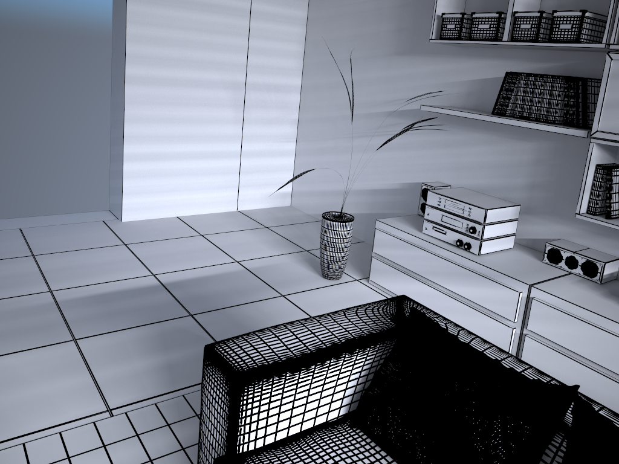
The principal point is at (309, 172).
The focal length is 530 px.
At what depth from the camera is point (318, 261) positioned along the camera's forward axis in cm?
392

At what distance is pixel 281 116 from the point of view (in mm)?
5067

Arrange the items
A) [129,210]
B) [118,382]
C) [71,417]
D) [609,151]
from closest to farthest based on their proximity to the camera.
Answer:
1. [71,417]
2. [118,382]
3. [609,151]
4. [129,210]

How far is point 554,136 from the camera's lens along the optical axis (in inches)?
121

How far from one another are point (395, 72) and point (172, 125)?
74.2 inches

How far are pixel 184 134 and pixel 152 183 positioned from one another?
1.61ft

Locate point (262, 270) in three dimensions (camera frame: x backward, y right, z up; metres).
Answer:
(-3.66, -0.32, -0.67)

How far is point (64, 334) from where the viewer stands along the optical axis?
8.65 feet

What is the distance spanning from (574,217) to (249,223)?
262cm

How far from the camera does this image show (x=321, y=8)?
189 inches

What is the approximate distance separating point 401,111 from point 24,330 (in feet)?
9.30

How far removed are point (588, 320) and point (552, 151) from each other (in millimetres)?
1055

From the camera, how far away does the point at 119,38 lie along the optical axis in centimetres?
420

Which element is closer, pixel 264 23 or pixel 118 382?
pixel 118 382

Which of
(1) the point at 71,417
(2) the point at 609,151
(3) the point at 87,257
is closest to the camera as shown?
(1) the point at 71,417

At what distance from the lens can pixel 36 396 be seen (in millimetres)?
2162

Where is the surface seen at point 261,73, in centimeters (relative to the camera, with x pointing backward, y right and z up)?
(-484, -44, 90)

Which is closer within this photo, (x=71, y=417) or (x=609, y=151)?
(x=71, y=417)

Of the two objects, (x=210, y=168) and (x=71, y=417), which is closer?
(x=71, y=417)

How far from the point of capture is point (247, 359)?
1.58 meters

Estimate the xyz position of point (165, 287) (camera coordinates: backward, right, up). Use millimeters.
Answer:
(-3263, -879, -702)

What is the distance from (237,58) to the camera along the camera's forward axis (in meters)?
4.67

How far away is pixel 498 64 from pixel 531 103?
503mm
